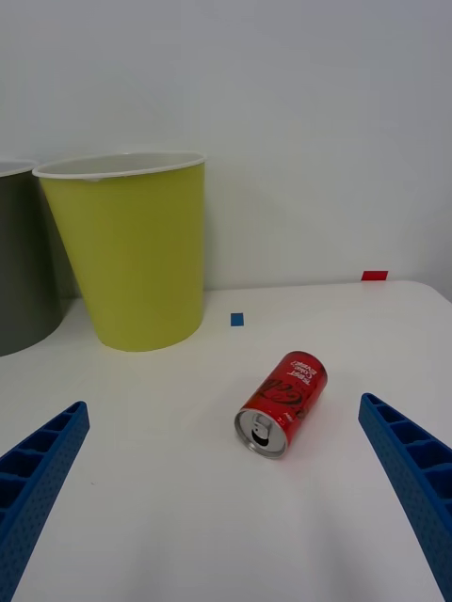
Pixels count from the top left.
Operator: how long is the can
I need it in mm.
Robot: 111 mm
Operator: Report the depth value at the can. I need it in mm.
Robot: 310 mm
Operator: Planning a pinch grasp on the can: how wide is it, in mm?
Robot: 47 mm
